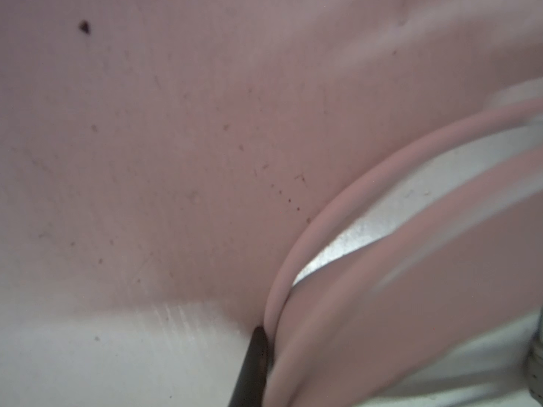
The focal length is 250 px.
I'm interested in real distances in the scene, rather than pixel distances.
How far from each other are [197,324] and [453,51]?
0.372ft

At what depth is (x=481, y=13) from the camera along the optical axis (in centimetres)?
6.2

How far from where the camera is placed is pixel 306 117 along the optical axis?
68 millimetres

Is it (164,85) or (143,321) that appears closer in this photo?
(164,85)

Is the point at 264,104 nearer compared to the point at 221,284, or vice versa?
the point at 264,104

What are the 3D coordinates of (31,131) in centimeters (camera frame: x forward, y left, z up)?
(6.3, 6.1, 1.7)

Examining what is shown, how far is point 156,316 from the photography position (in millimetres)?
90

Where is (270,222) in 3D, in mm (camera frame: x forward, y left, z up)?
(80, 0, -6)

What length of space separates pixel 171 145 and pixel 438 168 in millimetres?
80

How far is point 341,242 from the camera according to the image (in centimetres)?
8.6

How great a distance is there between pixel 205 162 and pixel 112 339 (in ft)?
0.24

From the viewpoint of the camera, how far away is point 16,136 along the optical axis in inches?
2.48

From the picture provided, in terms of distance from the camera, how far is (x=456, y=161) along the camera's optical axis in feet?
0.25

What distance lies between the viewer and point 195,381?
0.10m

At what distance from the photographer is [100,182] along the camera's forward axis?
6.9cm

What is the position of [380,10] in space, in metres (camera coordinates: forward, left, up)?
(0.060, -0.026, 0.044)

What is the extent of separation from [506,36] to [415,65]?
0.080 ft

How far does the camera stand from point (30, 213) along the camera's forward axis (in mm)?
71

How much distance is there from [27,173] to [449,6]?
0.12 metres

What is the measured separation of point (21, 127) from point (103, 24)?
3.2 cm

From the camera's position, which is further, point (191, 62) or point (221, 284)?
point (221, 284)
